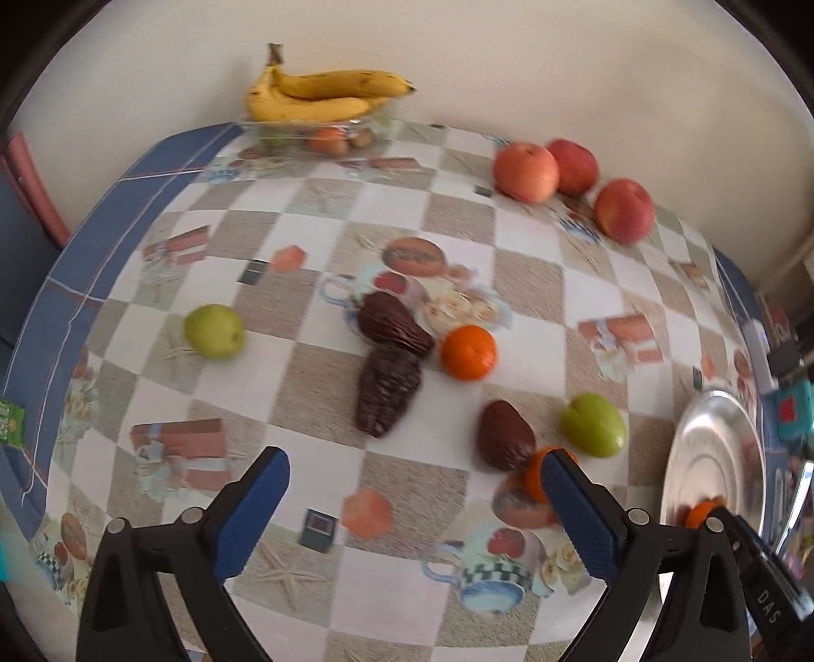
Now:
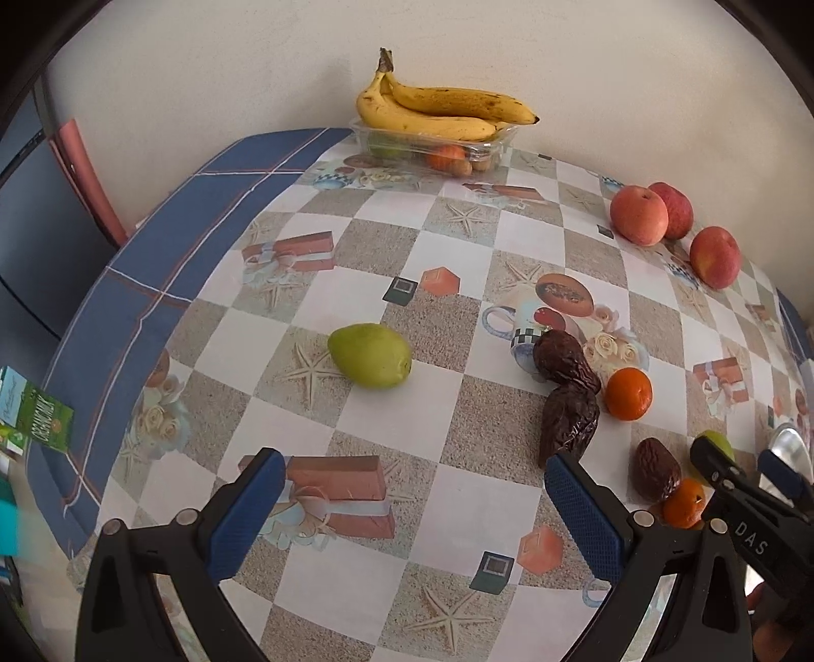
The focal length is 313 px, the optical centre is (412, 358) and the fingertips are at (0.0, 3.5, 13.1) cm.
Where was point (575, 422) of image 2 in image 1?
[381, 381]
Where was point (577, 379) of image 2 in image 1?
[398, 339]
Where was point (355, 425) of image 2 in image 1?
[206, 393]
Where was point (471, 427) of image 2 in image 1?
[296, 390]
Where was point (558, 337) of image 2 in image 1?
[374, 299]
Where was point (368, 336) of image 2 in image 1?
[202, 314]
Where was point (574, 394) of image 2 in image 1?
[379, 353]
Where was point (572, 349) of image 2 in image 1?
[389, 309]
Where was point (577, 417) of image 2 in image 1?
[383, 377]
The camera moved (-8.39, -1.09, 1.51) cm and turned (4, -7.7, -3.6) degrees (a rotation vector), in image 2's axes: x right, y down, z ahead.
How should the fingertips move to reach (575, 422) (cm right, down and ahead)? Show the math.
Match in image 1: (381, 381)
Lens distortion: too large to triangulate
Depth by eye ≈ 15.2 cm
Right of the camera ≈ 8.9 cm
Down from the camera ≈ 3.5 cm
From the fingertips = (right, down, depth) − fingertips = (8.9, 3.5, 15.2) − (0.0, 3.5, 13.1) = (8.9, 0.0, 2.1) cm
Is that point where the fingertips would close? no
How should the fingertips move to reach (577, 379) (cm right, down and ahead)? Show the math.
Match in image 1: (398, 339)
Lens distortion: too large to triangulate
Depth by eye ≈ 17.1 cm
Right of the camera ≈ 10.1 cm
Down from the camera ≈ 1.3 cm
From the fingertips = (right, down, depth) − fingertips = (10.1, 1.3, 17.1) − (0.0, 3.5, 13.1) = (10.1, -2.2, 4.0) cm
Is that point where the fingertips would close? no
